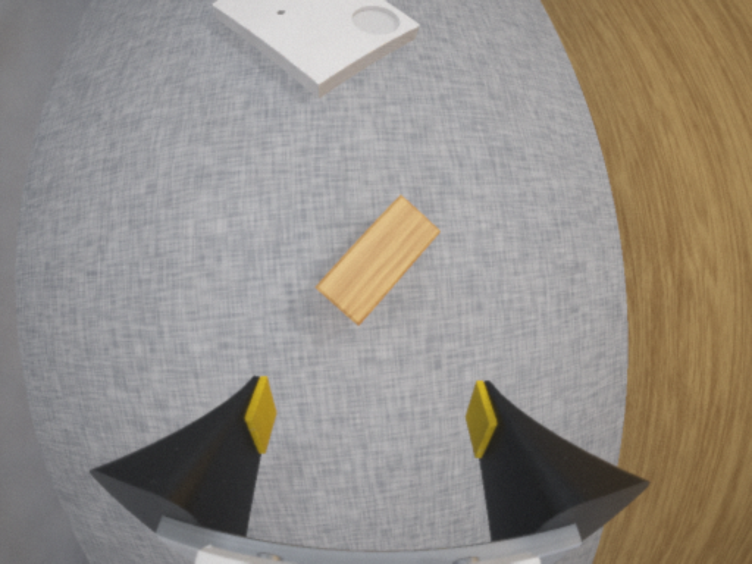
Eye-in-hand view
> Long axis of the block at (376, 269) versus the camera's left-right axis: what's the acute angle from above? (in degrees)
approx. 49 deg
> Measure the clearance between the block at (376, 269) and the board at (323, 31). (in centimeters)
approx. 9 centimeters
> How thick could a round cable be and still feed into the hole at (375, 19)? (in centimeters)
approx. 4 centimeters
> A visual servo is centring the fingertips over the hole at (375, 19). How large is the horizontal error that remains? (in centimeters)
approx. 24 centimeters
